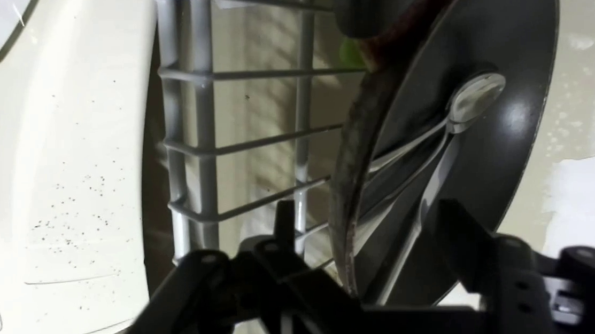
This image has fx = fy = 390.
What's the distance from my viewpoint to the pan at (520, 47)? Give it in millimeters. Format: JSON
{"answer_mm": 245}
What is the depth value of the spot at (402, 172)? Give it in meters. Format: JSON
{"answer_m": 0.232}
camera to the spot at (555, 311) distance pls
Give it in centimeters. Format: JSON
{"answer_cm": 11.8}
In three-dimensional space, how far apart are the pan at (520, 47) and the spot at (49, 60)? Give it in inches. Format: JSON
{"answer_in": 12.4}
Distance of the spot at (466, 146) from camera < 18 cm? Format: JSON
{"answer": false}
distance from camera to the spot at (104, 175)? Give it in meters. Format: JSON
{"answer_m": 0.347}
